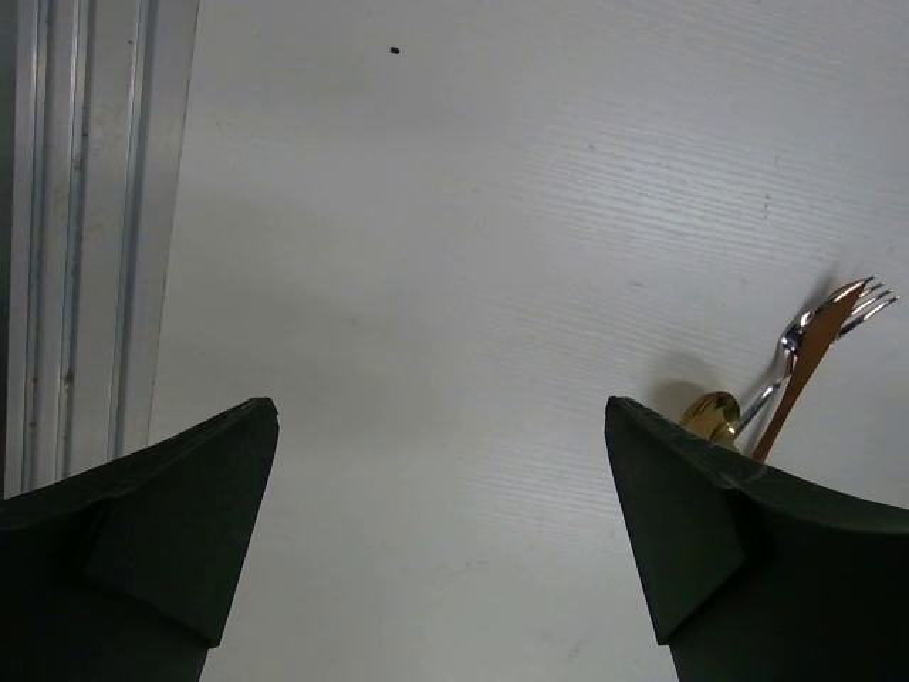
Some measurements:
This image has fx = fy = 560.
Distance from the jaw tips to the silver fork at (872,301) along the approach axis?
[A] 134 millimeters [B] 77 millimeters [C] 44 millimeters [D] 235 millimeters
A
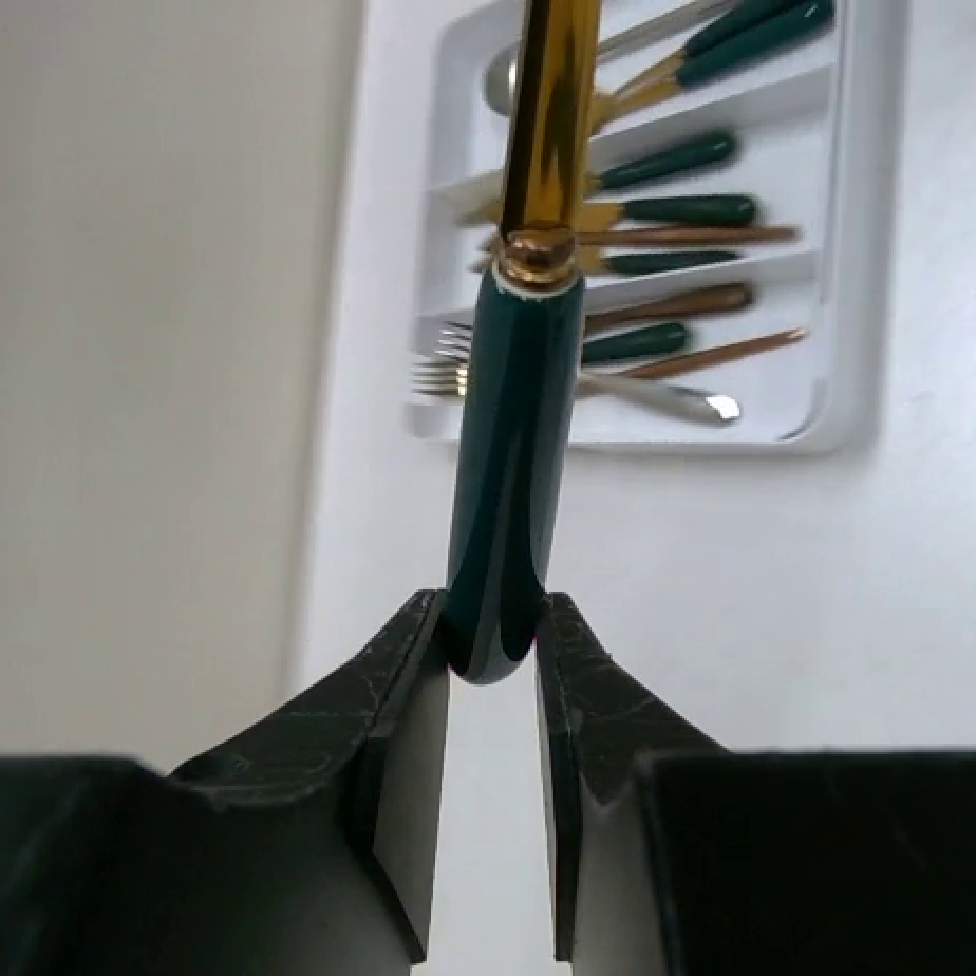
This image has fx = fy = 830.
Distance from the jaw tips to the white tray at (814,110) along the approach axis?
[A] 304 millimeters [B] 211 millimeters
A
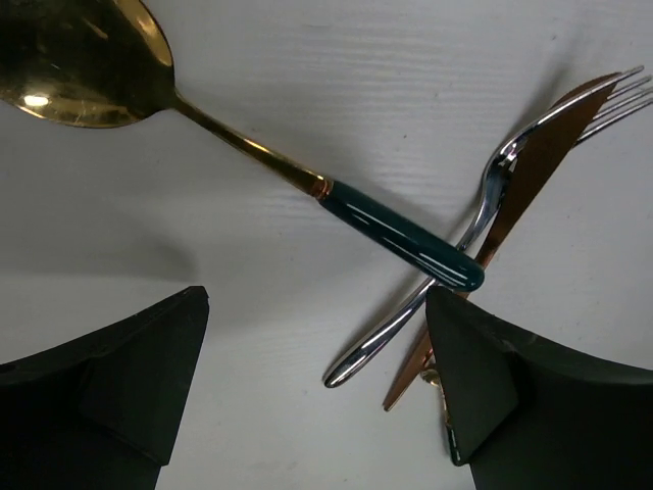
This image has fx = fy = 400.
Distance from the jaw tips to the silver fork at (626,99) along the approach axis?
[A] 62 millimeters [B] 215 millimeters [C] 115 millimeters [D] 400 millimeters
A
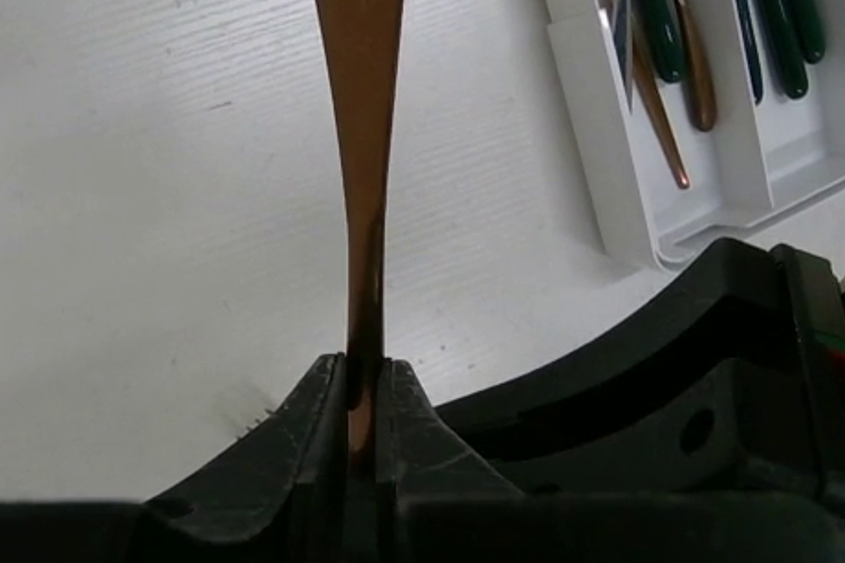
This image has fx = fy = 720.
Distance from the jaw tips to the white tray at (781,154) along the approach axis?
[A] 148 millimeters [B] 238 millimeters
B
